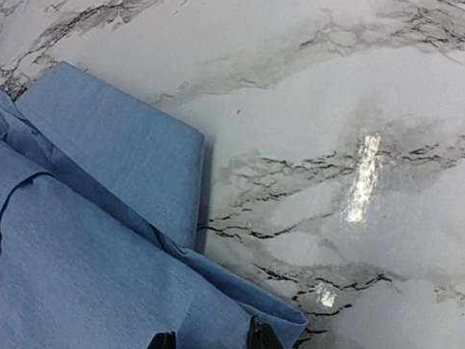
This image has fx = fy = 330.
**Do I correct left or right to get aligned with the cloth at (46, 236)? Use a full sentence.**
The cloth at (46, 236) lies to the gripper's left.

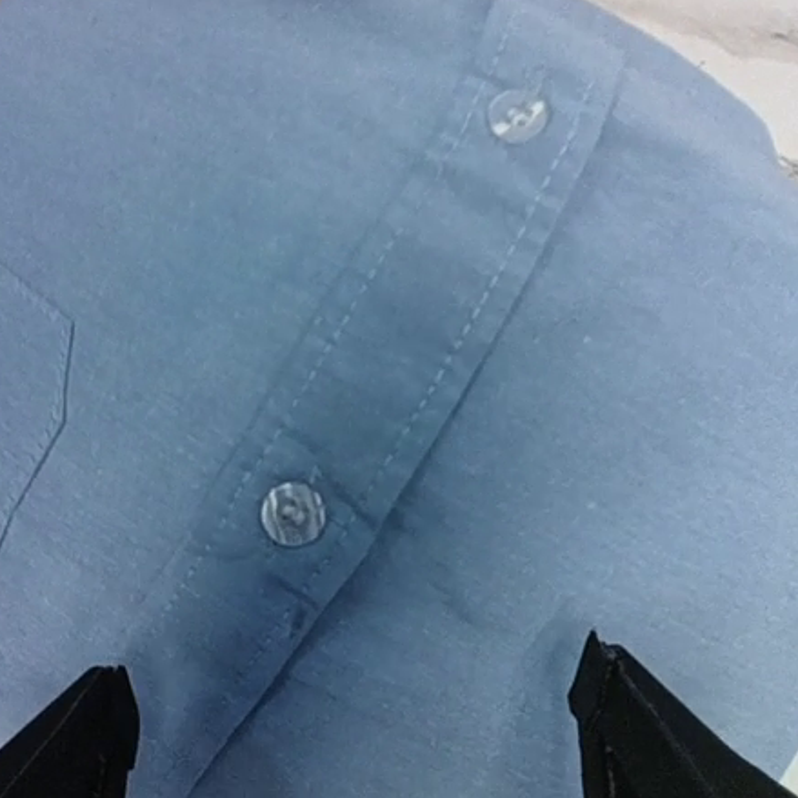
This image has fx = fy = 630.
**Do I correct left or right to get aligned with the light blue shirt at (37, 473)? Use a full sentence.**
The light blue shirt at (37, 473) lies to the gripper's left.

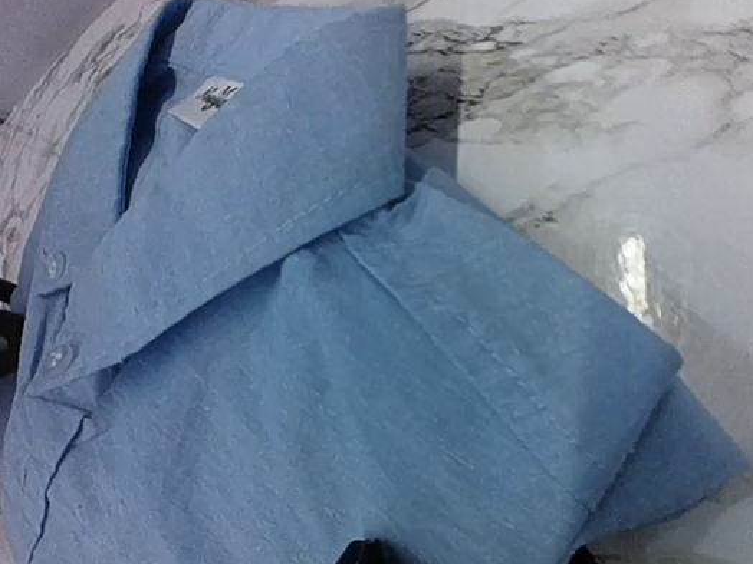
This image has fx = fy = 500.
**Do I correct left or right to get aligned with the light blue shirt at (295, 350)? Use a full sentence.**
The light blue shirt at (295, 350) lies to the gripper's left.

